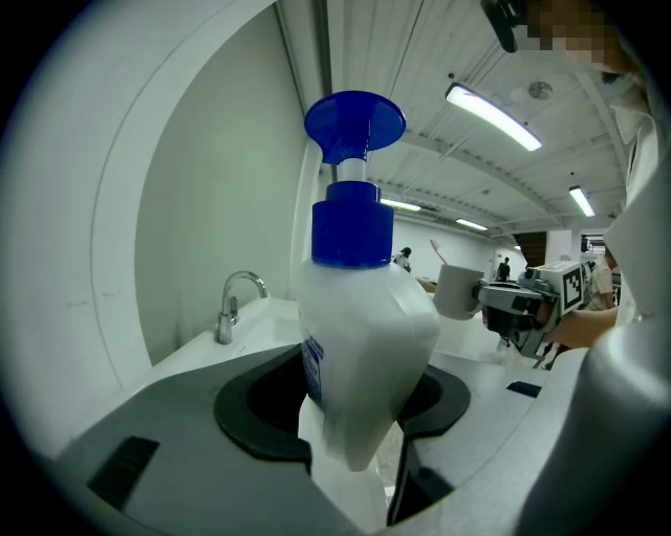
soap bottle pixel - (x=362, y=347)
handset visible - NO.
the spot at (x=458, y=253) depth value - 165.7 inches.
the spot at (x=320, y=347) vs the spot at (x=286, y=313) nearer - The spot at (x=320, y=347).
